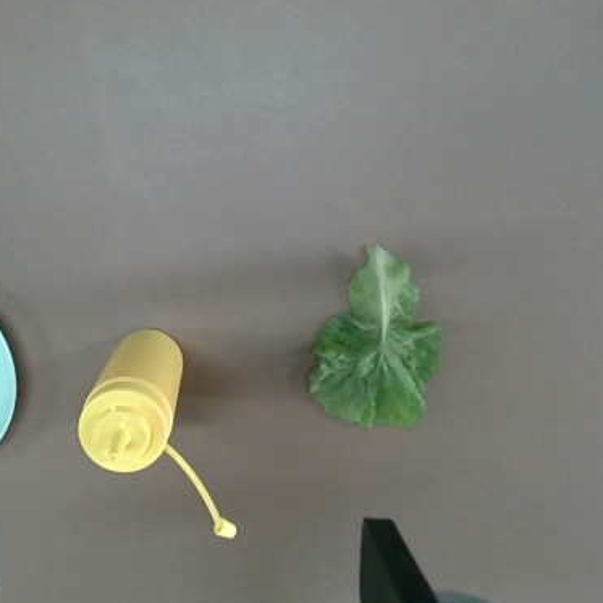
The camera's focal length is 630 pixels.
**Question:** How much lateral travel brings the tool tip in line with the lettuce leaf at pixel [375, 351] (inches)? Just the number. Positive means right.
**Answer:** +5.9

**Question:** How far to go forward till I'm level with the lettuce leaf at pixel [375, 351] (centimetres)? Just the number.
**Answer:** 39.6

